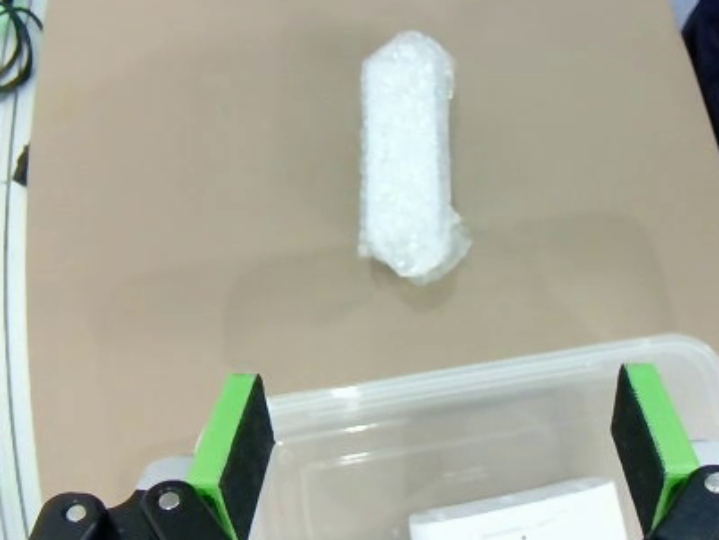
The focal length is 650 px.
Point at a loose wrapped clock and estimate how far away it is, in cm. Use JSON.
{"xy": [408, 170], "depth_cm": 42.5}
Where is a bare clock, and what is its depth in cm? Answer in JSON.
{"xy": [510, 539], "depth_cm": 36.1}
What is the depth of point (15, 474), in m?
0.540
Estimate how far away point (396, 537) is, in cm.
42.8
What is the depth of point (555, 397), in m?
0.463
